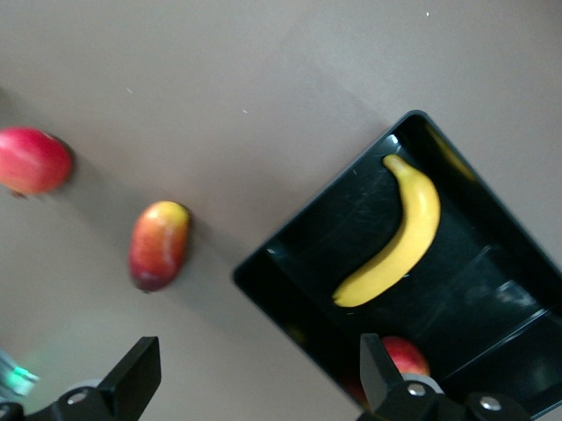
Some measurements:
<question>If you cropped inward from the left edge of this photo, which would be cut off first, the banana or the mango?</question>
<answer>The mango.</answer>
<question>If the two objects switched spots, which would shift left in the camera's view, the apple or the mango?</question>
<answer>The apple.</answer>
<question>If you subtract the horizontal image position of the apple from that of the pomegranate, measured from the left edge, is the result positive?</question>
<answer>No.</answer>
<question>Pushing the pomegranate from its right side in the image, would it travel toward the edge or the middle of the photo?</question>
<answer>The edge.</answer>
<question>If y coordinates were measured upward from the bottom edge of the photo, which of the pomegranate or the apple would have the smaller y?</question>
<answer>The apple.</answer>
